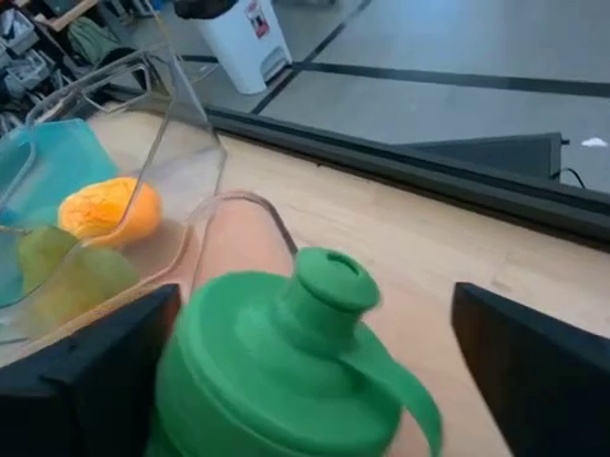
Prompt: Suppose a robot labels objects in order along a horizontal pass, and the orange fruit located at (106,208) gets an earlier label than the green bottle located at (286,356). Did it start at the left or right? Format: JSON
Response: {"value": "left"}

Prompt: Which way should I slide the picture under the crop box to centre the orange fruit located at (106,208), right or left? Format: JSON
Response: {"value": "right"}

Prompt: If you index the photo as a matrix with rows counted from the top, does the orange fruit located at (106,208) sit in an earlier row than the green bottle located at (286,356)? Format: JSON
Response: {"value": "yes"}

Prompt: To drag a selection box from the center of the green bottle located at (286,356) to the center of the orange fruit located at (106,208) in top-origin pixel coordinates, would the y displacement be positive or negative? Format: JSON
Response: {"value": "negative"}

